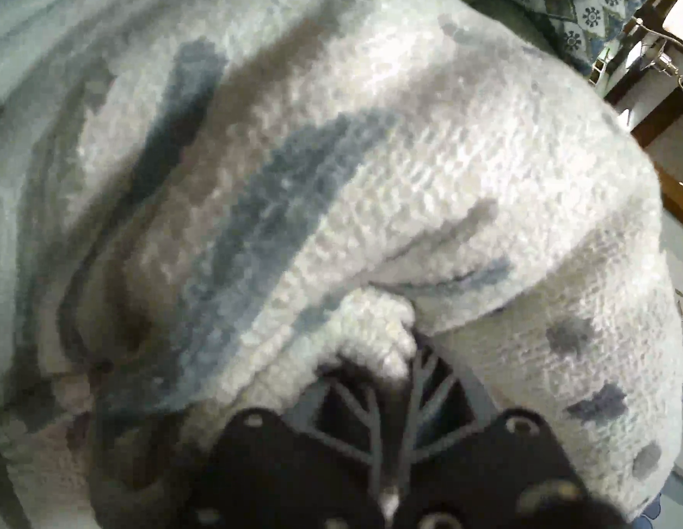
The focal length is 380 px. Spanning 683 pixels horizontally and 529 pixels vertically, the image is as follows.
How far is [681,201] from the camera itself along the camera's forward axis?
4.681 feet

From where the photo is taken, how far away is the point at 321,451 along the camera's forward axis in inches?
2.81

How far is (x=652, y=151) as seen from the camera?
378.1 cm

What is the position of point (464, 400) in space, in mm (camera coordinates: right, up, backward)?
(27, -30, -80)

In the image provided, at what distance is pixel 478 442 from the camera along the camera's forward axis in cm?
6.8

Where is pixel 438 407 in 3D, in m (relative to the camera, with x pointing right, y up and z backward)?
(0.021, -0.032, -0.081)

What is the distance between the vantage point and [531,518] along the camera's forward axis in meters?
0.05

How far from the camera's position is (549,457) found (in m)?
0.06

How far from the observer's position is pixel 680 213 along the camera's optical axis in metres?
1.43

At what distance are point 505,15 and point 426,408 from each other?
3.592 feet

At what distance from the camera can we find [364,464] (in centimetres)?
6.9

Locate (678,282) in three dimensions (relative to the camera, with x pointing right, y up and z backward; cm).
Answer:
(128.3, -8.2, -119.9)

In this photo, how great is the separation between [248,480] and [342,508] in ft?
0.06

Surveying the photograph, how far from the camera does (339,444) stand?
0.240ft
